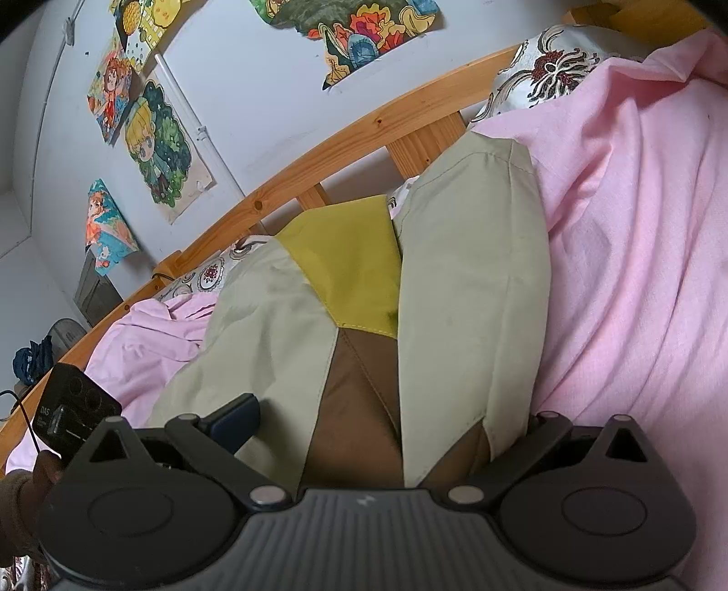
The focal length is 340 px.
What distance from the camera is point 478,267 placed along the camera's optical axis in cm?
10.2

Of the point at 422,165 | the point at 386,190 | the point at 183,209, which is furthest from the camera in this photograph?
the point at 183,209

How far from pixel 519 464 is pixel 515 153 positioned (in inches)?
4.80

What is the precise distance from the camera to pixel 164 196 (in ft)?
2.456

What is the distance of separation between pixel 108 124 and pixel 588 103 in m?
1.142

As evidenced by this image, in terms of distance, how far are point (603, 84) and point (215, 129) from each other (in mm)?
711

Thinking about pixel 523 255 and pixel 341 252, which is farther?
pixel 341 252

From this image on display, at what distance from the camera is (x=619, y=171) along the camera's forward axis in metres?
0.116

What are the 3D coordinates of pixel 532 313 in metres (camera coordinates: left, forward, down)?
(-0.049, 0.091, -0.001)

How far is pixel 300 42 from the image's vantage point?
42.4 centimetres

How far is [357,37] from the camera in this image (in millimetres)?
397

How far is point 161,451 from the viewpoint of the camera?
0.073 m

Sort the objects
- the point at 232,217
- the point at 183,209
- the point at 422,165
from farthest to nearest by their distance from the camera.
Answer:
the point at 183,209, the point at 232,217, the point at 422,165

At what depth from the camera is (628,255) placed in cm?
10.7

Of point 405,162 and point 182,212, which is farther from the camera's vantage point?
point 182,212

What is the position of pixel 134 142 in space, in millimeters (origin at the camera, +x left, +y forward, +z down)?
(645, 671, -480)

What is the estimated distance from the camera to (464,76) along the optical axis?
33.7cm

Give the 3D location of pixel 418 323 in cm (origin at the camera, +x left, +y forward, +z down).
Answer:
(-1.6, 10.8, 0.2)

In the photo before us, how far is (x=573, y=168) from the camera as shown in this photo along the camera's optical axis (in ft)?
0.438

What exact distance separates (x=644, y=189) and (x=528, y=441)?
0.418 ft

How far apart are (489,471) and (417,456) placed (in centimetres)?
3.0

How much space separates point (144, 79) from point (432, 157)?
2.479 ft

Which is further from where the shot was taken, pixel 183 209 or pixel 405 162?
pixel 183 209
